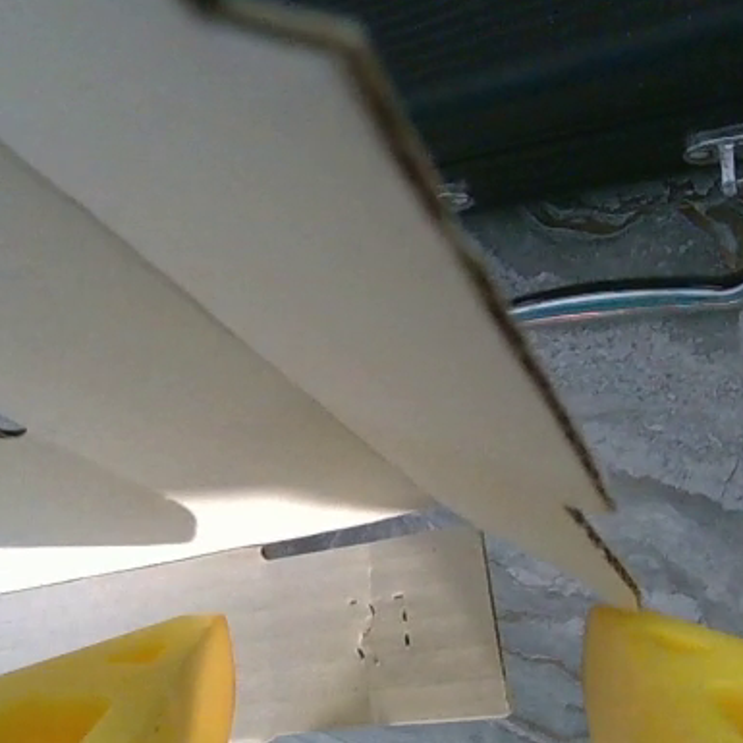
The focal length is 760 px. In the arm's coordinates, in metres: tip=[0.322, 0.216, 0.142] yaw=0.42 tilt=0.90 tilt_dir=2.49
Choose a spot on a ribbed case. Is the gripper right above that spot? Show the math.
Ribbed case: at (647, 12)
Spot straight below the gripper: (661, 622)
Offset right in the image ≈ 0.030 m
Offset up in the image ≈ 0.129 m
Image right, in the arm's axes = (cos(yaw), sin(yaw)) = (cos(0.42), sin(0.42)) = (0.913, 0.408)
Image up, in the arm's axes = (-sin(yaw), cos(yaw)) = (-0.408, 0.913)
Move = offset right × image right + offset up × image up = 0.030 × (0.913, 0.408) + 0.129 × (-0.408, 0.913) = (-0.025, 0.130) m
Goal = tip + move = (0.322, 0.216) + (-0.025, 0.130) = (0.297, 0.346) m
Length of the move = √((-0.025)² + 0.130²) = 0.132 m
Lined up (within 0.02 m)? 0.132 ≥ 0.02, so no
